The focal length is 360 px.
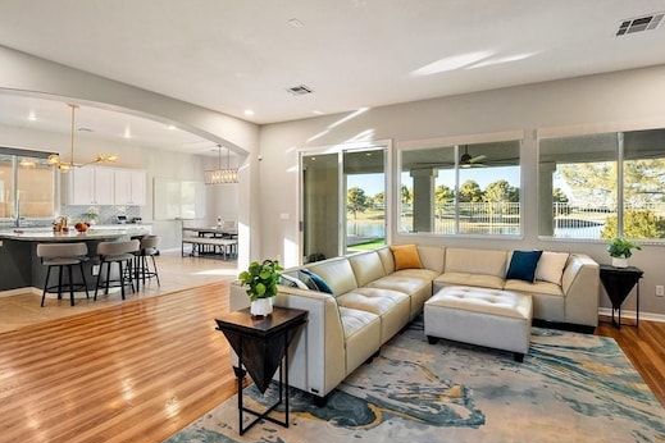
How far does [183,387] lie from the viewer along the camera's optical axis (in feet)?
9.07

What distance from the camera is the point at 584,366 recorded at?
10.2ft

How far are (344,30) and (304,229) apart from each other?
13.2 feet

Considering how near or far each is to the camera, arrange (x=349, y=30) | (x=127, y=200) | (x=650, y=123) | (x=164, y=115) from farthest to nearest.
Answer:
(x=127, y=200)
(x=164, y=115)
(x=650, y=123)
(x=349, y=30)

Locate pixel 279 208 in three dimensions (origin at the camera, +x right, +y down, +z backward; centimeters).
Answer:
(-102, -27, -687)

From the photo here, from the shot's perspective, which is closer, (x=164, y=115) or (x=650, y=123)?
(x=650, y=123)

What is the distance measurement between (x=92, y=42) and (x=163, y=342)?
3.08 m

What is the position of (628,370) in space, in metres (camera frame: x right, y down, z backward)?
(2.46, 1.24, -3.05)

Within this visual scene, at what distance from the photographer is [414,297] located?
4016 mm

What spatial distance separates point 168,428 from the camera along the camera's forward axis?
2254 mm

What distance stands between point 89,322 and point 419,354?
12.5ft

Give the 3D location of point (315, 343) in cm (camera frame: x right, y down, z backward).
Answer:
(-12, 83, -245)

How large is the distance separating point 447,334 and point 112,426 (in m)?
2.76

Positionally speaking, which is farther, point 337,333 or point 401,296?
point 401,296

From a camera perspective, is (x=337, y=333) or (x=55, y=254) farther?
(x=55, y=254)

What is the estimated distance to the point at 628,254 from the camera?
411 centimetres

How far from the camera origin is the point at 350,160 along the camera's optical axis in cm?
628

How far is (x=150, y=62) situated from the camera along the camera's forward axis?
3919 millimetres

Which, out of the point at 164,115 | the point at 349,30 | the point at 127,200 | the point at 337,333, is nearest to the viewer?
the point at 337,333

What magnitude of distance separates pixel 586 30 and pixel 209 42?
3602 mm

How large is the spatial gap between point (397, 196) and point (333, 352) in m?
3.69

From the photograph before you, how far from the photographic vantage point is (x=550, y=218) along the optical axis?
4.82 meters

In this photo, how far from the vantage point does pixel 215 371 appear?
3.02m
